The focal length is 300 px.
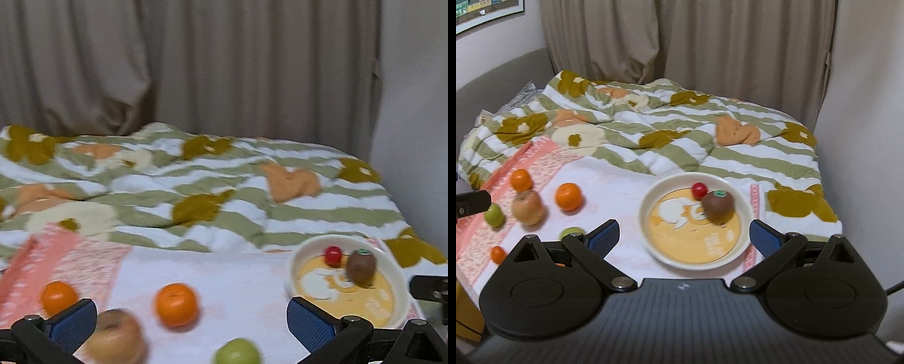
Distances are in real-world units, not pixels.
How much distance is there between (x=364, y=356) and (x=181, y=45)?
1432 mm

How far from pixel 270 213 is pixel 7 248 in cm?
80.1

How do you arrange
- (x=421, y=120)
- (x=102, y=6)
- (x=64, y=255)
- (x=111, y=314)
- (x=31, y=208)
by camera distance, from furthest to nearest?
(x=102, y=6)
(x=421, y=120)
(x=31, y=208)
(x=64, y=255)
(x=111, y=314)

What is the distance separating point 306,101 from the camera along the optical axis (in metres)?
1.480

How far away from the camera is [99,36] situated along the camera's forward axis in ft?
3.867

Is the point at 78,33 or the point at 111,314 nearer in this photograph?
the point at 111,314

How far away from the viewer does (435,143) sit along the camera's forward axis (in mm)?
922

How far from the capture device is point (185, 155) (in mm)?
1232

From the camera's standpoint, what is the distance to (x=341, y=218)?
2.964ft

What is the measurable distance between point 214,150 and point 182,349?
103.5 cm

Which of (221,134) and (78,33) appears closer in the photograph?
(78,33)

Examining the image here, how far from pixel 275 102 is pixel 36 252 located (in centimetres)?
129.7

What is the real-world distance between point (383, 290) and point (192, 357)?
308mm

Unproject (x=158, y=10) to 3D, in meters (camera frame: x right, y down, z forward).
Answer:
(-0.275, -0.816, 1.241)

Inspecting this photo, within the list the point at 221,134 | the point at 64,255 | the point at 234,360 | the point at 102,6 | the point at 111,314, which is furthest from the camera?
the point at 221,134

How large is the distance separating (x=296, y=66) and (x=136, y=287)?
51.32 inches

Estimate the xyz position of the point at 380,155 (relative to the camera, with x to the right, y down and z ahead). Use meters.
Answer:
(0.754, -0.150, 1.338)

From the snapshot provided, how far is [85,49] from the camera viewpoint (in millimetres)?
1220

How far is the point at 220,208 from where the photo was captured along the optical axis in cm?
86.1

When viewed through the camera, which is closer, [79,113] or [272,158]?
[272,158]

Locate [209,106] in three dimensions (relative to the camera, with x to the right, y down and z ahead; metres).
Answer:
(-0.068, -0.381, 1.513)

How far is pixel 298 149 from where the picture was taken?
136.4cm

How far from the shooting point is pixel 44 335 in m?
0.074
